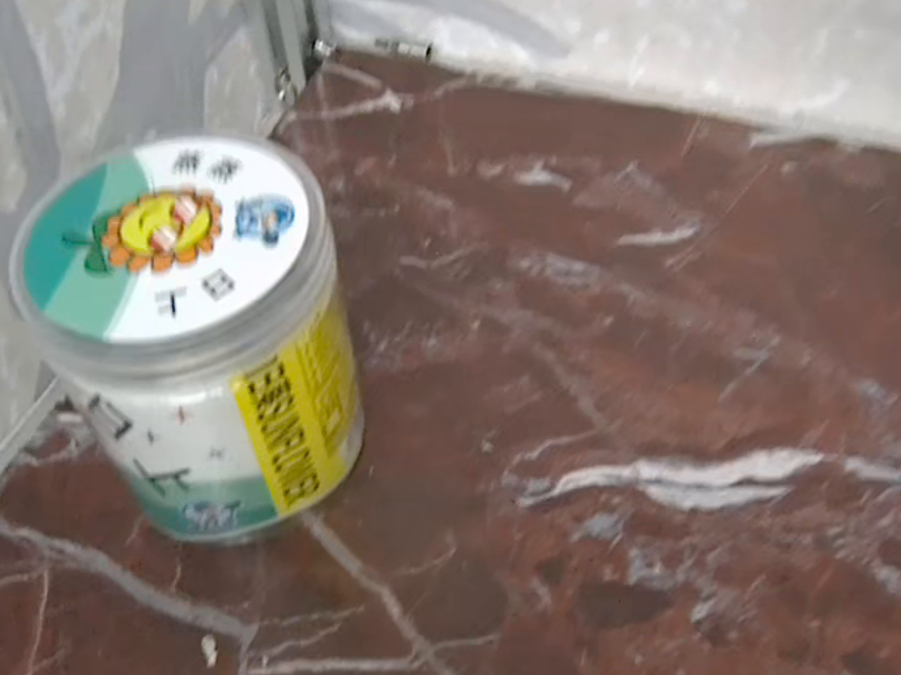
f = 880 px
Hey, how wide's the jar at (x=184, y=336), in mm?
Approx. 76 mm

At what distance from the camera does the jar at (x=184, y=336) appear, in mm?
Approx. 213 mm

